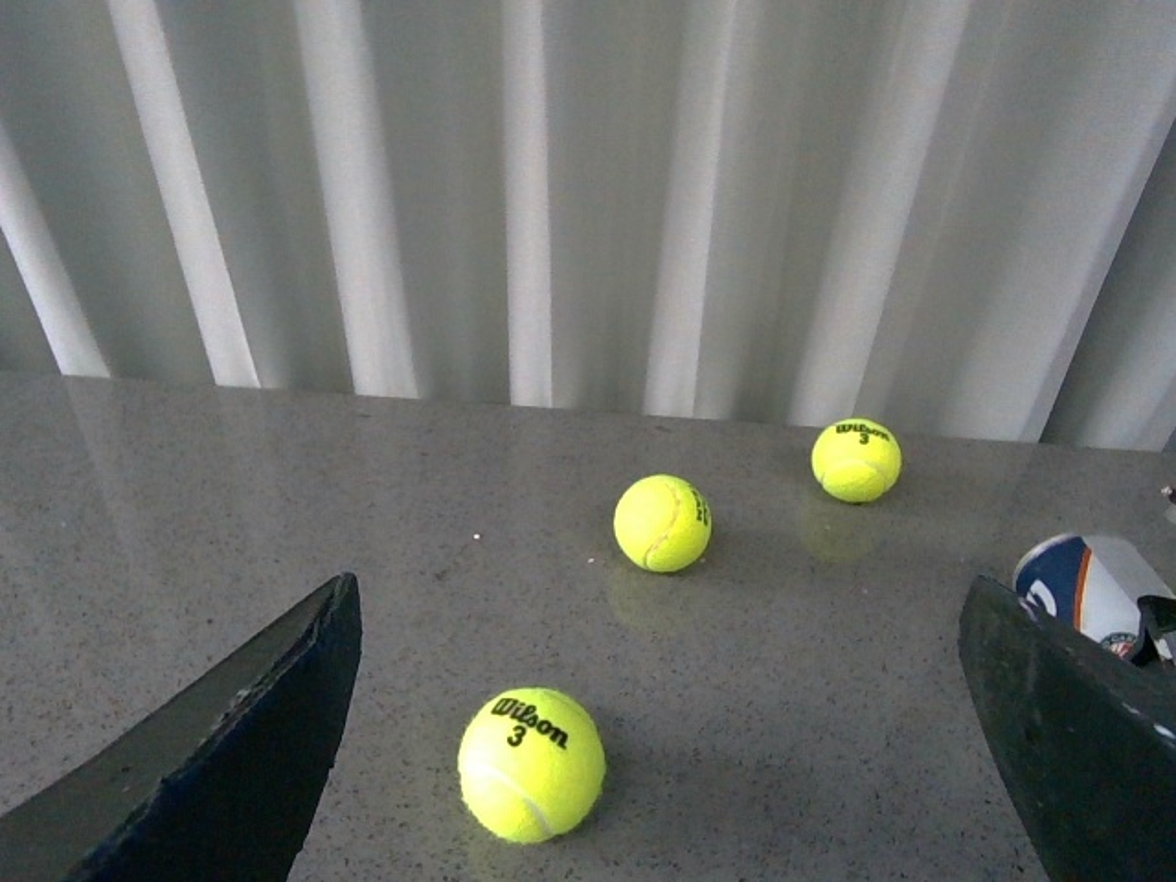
Would a depth camera at this viewpoint give the tennis ball at x=533, y=754 a greater depth reading than the yellow ball at x=855, y=451? Answer: No
Raising the minimum range of a depth filter until one of the yellow ball at x=855, y=451 or the can at x=1088, y=579 is dropped, which goes first? Answer: The can
Suppose the image is cut in two down the middle and only the right piece is saved. Is the can at x=1088, y=579 in the saved piece? Answer: Yes
If the yellow ball at x=855, y=451 were nudged slightly to the left in the image, would the gap between it and the tennis ball at x=533, y=754 in the photo shrink? Answer: Yes
Suppose an object were set at the exact midpoint of the yellow ball at x=855, y=451 and the can at x=1088, y=579. Would it show up left of the yellow ball at x=855, y=451 in the image? Answer: No
Using the usual image convention with the origin at the top-left corner, which has a greater row index: the yellow ball at x=855, y=451 or the tennis ball at x=533, y=754? Answer: The tennis ball
